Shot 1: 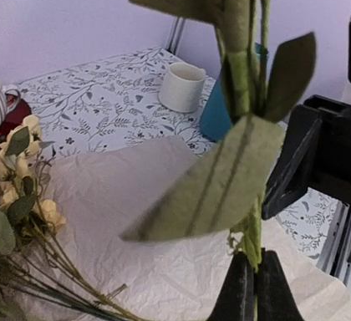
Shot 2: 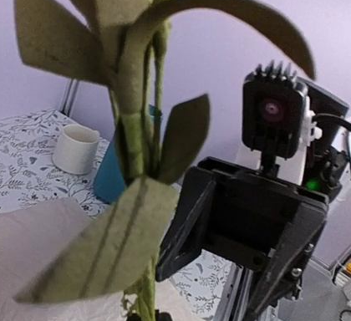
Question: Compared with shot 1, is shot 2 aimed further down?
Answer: No.

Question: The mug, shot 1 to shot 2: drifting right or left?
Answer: Left.

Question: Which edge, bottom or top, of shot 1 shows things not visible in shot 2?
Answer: Bottom.

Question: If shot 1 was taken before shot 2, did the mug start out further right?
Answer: Yes.

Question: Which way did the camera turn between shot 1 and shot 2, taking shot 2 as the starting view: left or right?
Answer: Left.

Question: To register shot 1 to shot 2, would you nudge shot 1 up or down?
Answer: Down.

